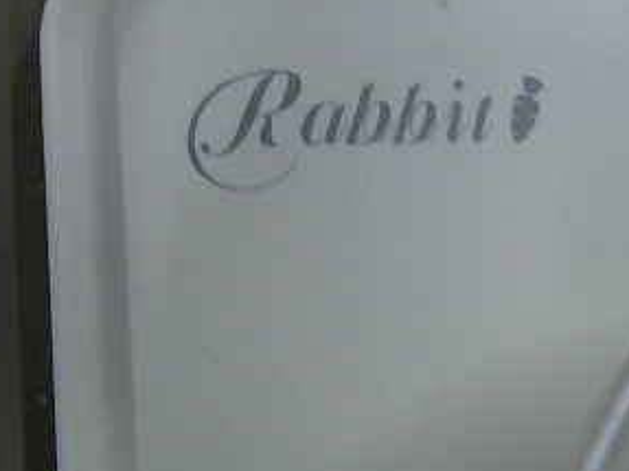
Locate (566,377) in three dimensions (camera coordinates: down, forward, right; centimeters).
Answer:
(3.5, 24.5, 6.2)

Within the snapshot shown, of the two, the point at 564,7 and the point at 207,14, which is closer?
the point at 207,14

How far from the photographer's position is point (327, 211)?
0.238 metres

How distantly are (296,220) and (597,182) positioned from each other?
7.8 cm

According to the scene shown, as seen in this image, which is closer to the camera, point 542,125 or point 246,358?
point 246,358

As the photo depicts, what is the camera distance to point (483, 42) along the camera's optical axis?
0.252 meters

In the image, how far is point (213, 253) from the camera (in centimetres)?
23.1

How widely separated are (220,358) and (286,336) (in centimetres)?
1.5

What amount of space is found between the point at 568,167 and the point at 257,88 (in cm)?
8.0

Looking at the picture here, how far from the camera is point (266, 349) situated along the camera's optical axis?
0.758 feet

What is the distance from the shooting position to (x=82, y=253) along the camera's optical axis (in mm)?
223

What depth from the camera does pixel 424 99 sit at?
9.72 inches

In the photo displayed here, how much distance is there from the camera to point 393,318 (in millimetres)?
238

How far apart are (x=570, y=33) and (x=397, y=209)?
6.7 centimetres

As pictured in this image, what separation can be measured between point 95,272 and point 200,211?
26 millimetres

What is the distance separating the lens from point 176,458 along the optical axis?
0.734ft

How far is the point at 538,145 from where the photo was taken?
0.252 meters

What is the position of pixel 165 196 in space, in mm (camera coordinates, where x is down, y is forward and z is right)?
(-9, 231, -33)

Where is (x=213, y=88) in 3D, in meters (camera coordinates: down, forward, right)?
(-0.033, 0.236, -0.023)

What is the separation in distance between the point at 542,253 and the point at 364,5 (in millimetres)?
75
